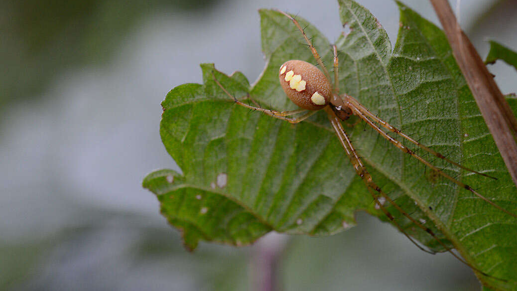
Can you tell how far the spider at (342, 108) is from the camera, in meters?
0.067 meters
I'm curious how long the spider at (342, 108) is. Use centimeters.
3.6 centimeters
